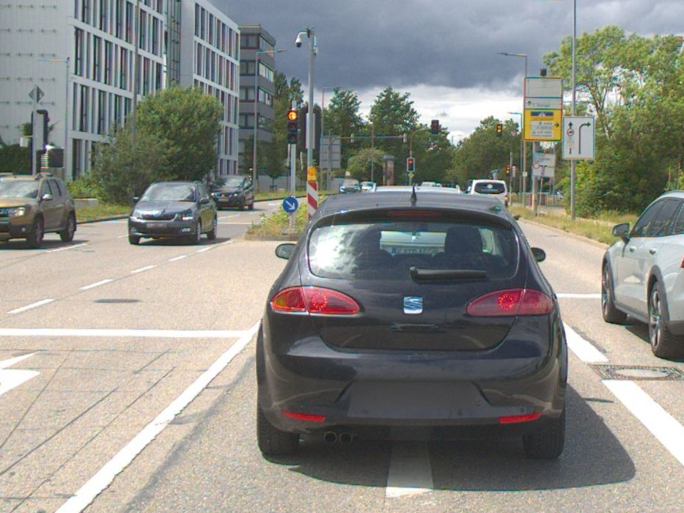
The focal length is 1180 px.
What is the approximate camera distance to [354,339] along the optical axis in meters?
6.16

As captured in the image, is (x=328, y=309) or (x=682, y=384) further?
(x=682, y=384)

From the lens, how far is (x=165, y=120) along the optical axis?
6041 centimetres

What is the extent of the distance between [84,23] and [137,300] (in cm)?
6820

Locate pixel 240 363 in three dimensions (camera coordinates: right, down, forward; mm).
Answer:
(-861, 865, 10259)

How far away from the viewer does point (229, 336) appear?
39.3 ft

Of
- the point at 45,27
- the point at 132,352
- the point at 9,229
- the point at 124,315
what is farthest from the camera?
the point at 45,27

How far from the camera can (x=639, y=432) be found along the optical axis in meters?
7.42

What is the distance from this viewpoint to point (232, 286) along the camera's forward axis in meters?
17.4

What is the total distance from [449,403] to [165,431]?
6.80ft

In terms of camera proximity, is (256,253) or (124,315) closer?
(124,315)

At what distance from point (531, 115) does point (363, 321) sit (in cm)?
6195

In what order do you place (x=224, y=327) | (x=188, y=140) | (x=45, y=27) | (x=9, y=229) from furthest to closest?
(x=45, y=27) > (x=188, y=140) > (x=9, y=229) > (x=224, y=327)

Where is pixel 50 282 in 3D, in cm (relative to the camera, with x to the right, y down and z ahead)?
(-436, 36, 1823)

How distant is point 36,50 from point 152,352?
7118 centimetres

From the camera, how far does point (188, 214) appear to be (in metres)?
29.2

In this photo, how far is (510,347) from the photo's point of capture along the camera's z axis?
6070mm

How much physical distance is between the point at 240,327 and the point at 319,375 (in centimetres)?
658

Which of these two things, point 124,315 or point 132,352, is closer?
point 132,352

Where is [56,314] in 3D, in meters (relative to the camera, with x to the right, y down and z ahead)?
(-3.25, 0.62, 13.88)

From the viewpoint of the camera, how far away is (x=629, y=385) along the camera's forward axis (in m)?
9.11

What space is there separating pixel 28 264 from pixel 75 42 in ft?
193

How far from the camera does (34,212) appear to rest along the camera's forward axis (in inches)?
1086
